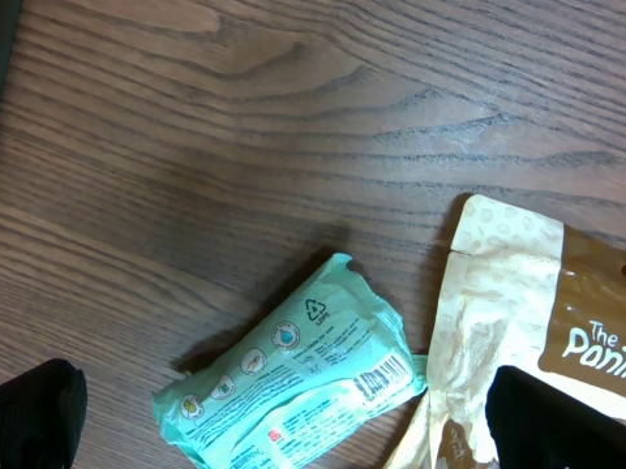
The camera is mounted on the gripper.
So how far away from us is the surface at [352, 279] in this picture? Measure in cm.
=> The distance from the camera to the surface at [352, 279] is 19.8 cm.
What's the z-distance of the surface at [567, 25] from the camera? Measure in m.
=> The surface at [567, 25] appears at a camera distance of 0.186 m.
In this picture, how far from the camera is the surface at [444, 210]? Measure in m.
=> Along the camera's viewing axis, the surface at [444, 210] is 0.202 m out.
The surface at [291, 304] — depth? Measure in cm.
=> The surface at [291, 304] lies at roughly 18.8 cm from the camera.
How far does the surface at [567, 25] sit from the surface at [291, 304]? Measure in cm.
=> Going straight from the surface at [291, 304] to the surface at [567, 25] covers 16.7 cm.
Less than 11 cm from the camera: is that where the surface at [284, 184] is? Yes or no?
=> No.
